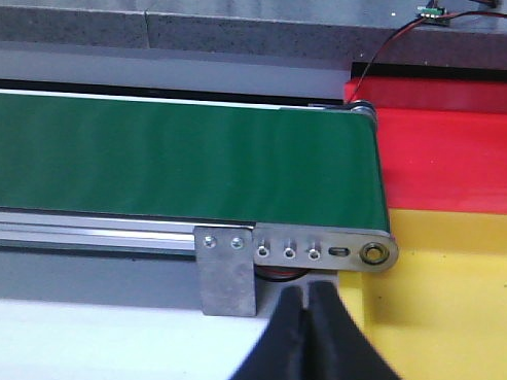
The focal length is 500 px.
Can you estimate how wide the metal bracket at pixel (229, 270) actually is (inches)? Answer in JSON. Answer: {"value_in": 1.3}
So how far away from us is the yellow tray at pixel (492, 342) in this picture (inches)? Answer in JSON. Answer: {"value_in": 11.9}
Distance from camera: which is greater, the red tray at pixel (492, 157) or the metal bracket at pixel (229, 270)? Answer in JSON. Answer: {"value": "red tray"}
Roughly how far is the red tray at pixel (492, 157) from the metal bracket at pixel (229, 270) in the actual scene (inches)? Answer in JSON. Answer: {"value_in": 11.8}
